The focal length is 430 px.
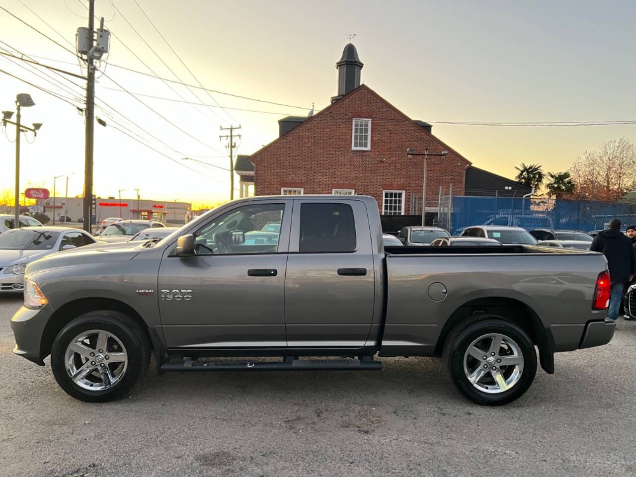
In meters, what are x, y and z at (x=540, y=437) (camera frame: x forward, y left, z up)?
(3.47, -1.79, -1.60)

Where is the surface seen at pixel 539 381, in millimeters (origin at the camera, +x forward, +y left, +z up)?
(4723, -2425, -1567)

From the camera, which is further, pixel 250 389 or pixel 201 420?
pixel 250 389

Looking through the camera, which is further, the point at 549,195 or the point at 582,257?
the point at 549,195

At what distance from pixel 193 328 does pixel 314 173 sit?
23.3 metres

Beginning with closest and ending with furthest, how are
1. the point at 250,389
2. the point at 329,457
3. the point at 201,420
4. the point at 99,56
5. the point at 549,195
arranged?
the point at 329,457 → the point at 201,420 → the point at 250,389 → the point at 99,56 → the point at 549,195

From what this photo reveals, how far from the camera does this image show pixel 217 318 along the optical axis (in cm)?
393

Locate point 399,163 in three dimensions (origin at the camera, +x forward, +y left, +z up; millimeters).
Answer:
(26797, -5038, 4638)

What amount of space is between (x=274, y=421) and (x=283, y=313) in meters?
0.91

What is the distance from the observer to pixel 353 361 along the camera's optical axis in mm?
4051

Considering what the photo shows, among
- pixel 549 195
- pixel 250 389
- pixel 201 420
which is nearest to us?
pixel 201 420

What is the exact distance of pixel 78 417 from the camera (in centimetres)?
373

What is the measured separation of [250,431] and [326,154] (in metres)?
24.2

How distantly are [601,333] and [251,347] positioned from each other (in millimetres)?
3265

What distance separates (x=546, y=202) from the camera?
891 inches

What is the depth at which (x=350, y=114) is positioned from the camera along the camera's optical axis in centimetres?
2669

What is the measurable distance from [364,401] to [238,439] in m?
1.33

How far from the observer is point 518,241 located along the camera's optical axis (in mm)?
12695

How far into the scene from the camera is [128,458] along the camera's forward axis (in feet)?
10.1

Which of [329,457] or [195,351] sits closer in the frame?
[329,457]

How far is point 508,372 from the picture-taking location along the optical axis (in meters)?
4.13

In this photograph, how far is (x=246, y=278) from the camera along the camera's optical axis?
3906 mm

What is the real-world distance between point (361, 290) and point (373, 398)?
3.72 ft
